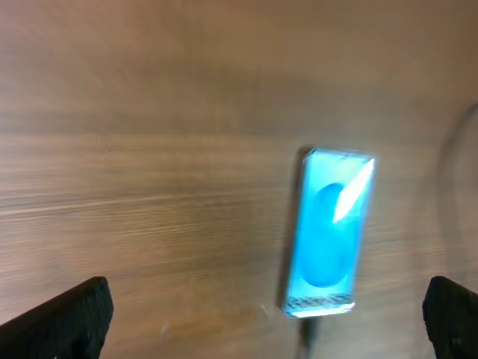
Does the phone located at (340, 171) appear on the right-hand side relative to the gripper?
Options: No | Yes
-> Yes
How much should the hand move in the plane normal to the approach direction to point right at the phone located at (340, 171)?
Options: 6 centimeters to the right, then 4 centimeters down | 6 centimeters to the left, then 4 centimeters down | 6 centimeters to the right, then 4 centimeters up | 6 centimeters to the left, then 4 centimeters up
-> 6 centimeters to the right, then 4 centimeters down
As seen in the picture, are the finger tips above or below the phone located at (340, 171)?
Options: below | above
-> below
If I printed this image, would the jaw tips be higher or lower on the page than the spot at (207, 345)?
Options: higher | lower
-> higher
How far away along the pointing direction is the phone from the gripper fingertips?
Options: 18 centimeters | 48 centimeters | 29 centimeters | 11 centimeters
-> 18 centimeters
